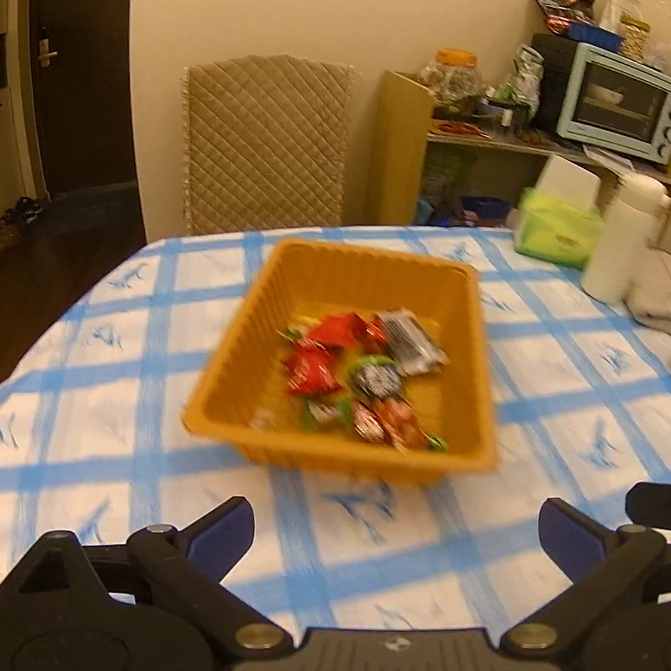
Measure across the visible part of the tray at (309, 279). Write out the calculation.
Physical span ≈ 21.3 cm
Opposite edges: (221, 342), (488, 379)
Span in the image = √((488 - 221)² + (379 - 342)²) = 270 px
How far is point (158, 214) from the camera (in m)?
1.257
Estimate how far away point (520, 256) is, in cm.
66.2
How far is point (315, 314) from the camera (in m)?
0.491
